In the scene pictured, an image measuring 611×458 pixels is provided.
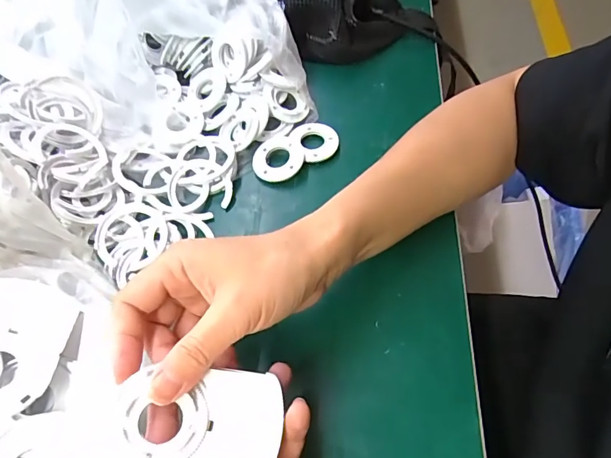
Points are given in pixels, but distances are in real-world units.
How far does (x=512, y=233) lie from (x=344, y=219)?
3.040 ft

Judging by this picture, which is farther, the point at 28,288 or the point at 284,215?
the point at 284,215

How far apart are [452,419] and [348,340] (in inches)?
3.15

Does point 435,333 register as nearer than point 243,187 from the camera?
Yes

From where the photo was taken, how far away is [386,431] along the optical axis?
0.267 meters

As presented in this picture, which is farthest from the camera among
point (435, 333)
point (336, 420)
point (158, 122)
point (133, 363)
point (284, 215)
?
point (158, 122)

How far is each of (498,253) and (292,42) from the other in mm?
853

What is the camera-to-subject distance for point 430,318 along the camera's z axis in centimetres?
30.7

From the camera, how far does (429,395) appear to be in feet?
0.910

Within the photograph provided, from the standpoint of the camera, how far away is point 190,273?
9.36 inches

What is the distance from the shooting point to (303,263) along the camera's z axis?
0.783ft

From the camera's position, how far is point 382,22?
47.2 centimetres

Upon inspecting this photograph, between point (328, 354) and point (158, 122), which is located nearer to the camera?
point (328, 354)

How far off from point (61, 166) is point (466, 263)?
950 millimetres

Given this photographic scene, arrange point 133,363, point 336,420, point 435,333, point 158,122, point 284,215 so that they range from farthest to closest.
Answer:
point 158,122 > point 284,215 > point 435,333 > point 336,420 > point 133,363

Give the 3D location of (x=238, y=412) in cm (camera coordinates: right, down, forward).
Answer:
(-3.4, 9.4, 22.3)

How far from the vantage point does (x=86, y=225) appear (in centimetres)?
34.1

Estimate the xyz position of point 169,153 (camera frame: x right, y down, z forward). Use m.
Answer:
(-0.123, -0.067, 0.404)

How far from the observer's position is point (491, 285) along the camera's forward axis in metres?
1.102

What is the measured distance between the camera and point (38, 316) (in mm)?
272

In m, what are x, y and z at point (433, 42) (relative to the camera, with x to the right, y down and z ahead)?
(0.140, -0.201, 0.486)

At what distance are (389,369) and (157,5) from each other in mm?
367

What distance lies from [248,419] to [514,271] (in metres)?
1.032
